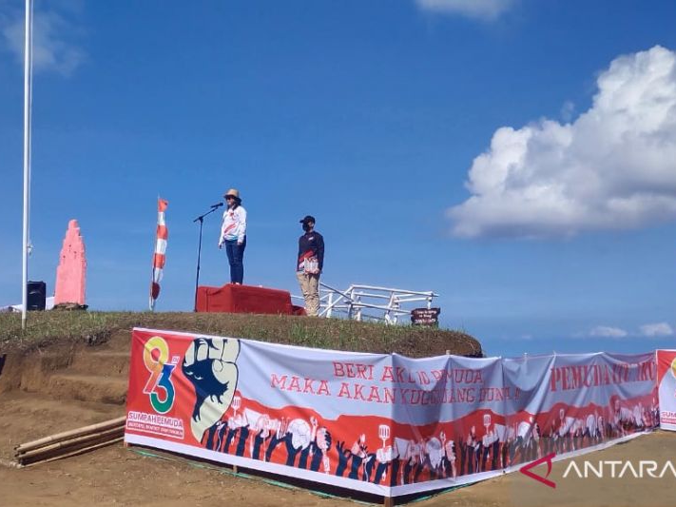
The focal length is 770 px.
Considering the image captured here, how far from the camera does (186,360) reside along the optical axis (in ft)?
36.4

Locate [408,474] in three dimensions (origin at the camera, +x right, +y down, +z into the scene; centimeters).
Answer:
(85, 265, 931)

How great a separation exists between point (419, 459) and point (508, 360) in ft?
8.52

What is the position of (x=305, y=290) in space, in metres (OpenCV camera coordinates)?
(-0.68, 0.78, 16.33)

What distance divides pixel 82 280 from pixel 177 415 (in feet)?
33.9

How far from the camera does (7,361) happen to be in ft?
49.2

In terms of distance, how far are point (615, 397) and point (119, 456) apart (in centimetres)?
895

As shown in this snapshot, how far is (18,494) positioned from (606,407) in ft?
32.2

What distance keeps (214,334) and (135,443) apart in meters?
3.20

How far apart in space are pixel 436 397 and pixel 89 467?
4854mm

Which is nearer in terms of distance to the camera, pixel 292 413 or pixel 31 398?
pixel 292 413

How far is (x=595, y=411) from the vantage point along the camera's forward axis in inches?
533

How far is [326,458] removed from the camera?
377 inches

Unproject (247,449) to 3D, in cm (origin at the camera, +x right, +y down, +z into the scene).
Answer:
(-120, 260, 1026)

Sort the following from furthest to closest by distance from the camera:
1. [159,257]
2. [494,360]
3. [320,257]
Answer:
[159,257] > [320,257] > [494,360]

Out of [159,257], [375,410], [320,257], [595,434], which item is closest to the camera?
[375,410]

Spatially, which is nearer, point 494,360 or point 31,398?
point 494,360

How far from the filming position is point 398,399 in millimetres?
9249

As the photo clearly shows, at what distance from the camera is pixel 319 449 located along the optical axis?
9.66 m

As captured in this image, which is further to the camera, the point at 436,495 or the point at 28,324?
the point at 28,324

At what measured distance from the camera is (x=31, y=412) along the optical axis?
42.9ft

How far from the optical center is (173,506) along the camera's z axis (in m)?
9.05

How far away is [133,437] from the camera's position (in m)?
11.3
